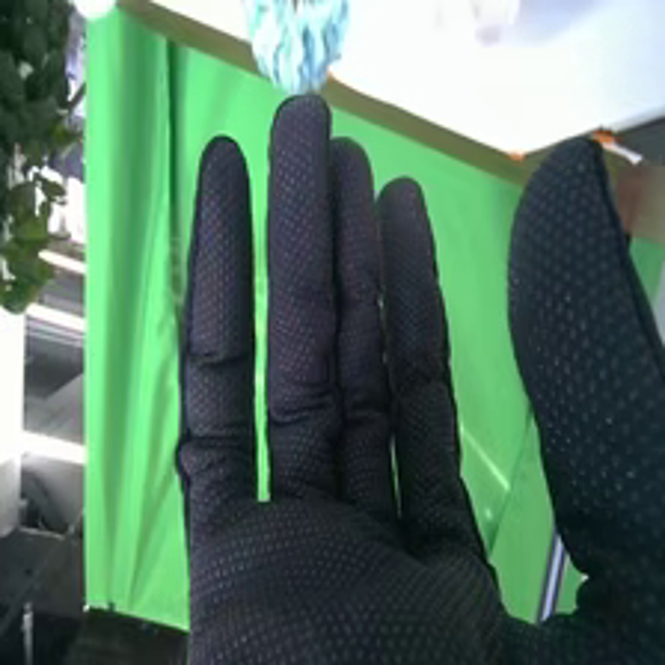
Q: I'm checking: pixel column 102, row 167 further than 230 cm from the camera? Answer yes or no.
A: no
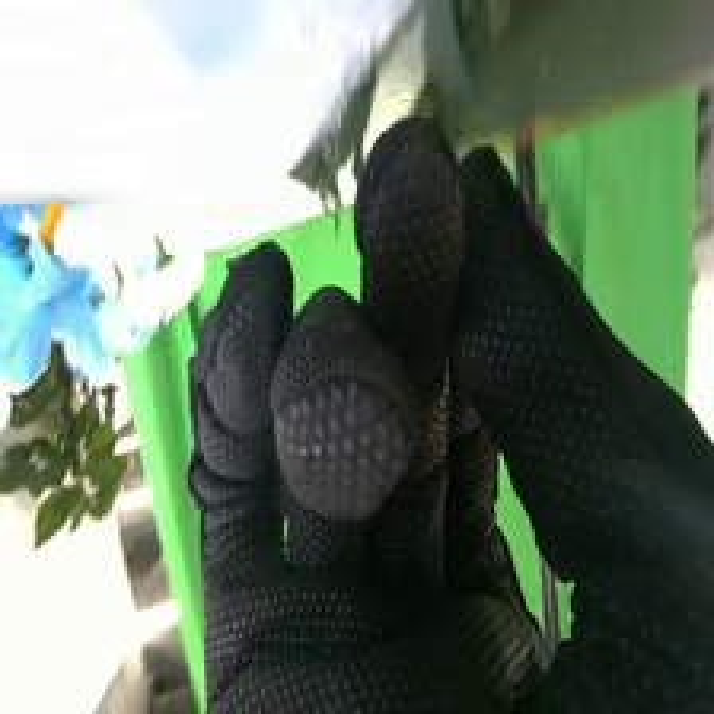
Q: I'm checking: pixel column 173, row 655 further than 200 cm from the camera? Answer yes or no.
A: yes
